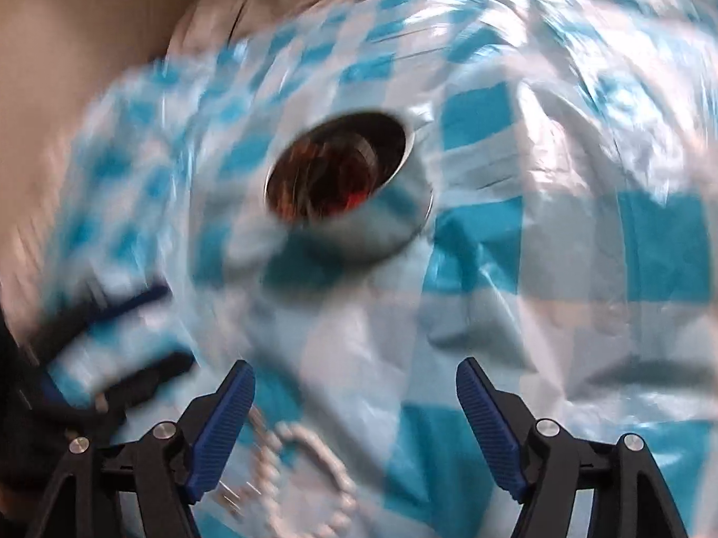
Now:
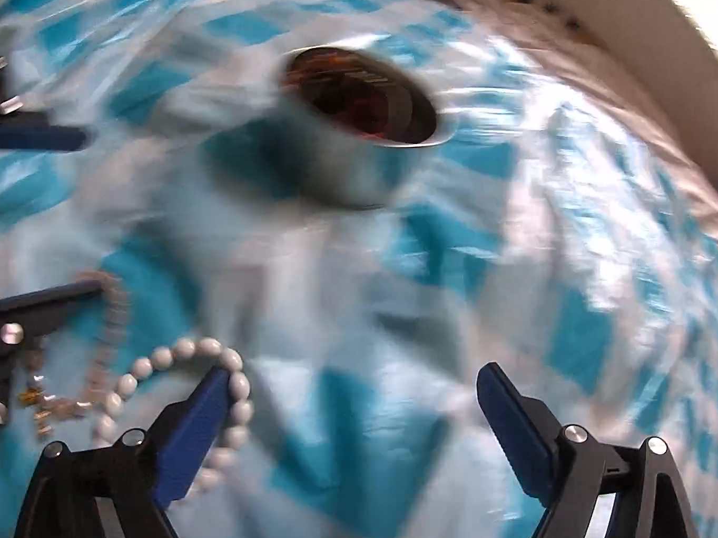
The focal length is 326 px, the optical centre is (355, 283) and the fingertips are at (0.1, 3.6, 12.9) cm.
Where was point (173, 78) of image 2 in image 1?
[221, 235]
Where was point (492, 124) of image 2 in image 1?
[477, 73]
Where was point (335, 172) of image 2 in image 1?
[356, 241]
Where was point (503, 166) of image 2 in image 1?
[507, 110]
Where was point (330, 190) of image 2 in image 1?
[363, 254]
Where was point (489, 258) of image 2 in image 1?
[522, 225]
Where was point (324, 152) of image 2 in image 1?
[338, 233]
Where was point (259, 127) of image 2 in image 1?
[295, 235]
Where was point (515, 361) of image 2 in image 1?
[591, 318]
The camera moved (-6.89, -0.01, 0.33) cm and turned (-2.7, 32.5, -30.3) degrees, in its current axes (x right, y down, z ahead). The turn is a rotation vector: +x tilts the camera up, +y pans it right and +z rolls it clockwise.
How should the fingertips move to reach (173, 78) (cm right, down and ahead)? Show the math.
Same point in image 1: (221, 235)
Lens distortion: too large to triangulate
Depth by eye ≈ 16.0 cm
Right of the camera ≈ -12.3 cm
Down from the camera ≈ -13.7 cm
From the fingertips = (right, down, depth) - fingertips = (-12.3, -13.7, 16.0) - (0.1, 3.6, 12.9) = (-12.4, -17.3, 3.1) cm
Between the fingers? no
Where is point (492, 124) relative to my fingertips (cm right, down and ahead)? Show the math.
Same point in image 1: (477, 73)
Lens distortion: too large to triangulate
Depth by eye ≈ 23.1 cm
Right of the camera ≈ 11.5 cm
Down from the camera ≈ -13.3 cm
From the fingertips = (right, down, depth) - fingertips = (11.5, -13.3, 23.1) - (0.1, 3.6, 12.9) = (11.4, -16.9, 10.2) cm
Between the fingers? no
